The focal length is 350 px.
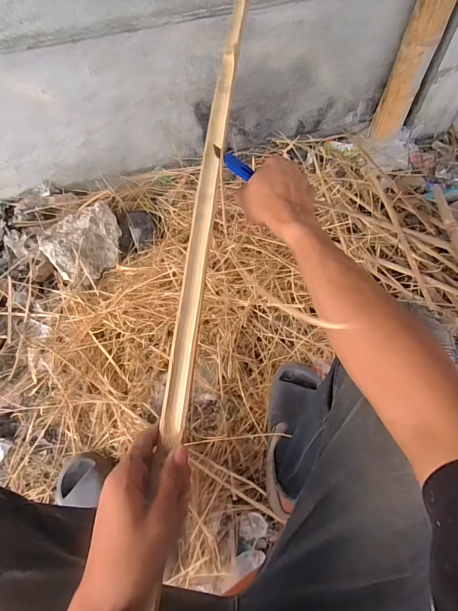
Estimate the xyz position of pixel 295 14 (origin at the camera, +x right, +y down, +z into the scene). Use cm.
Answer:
(16.6, -73.0, 88.5)

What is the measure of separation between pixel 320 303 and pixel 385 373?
98 millimetres

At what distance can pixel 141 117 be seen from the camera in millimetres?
981

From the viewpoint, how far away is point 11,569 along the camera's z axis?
35.7 cm

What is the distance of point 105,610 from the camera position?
25.5cm

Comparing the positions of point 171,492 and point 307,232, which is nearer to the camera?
point 171,492

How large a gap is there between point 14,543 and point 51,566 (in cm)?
4.6

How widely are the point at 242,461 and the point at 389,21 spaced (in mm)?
1201

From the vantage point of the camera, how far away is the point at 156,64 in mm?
882

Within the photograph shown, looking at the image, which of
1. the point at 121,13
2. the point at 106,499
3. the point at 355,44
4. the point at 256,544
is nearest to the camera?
the point at 106,499

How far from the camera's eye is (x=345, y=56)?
1008 millimetres

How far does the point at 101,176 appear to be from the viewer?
1092 millimetres

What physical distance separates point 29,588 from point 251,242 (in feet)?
2.794

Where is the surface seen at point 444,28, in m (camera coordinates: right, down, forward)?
(0.571, -0.732, 0.932)

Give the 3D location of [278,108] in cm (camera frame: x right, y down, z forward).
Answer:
(15.3, -60.8, 109.1)

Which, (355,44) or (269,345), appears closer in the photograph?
(269,345)

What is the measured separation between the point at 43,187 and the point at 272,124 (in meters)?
0.737

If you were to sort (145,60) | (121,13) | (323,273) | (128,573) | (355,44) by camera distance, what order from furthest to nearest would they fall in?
(355,44), (145,60), (121,13), (323,273), (128,573)

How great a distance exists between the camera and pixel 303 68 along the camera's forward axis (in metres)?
1.008

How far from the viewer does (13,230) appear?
103.0cm

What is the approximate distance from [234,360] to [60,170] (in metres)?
0.774

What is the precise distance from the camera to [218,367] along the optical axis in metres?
0.862

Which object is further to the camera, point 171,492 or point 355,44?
point 355,44
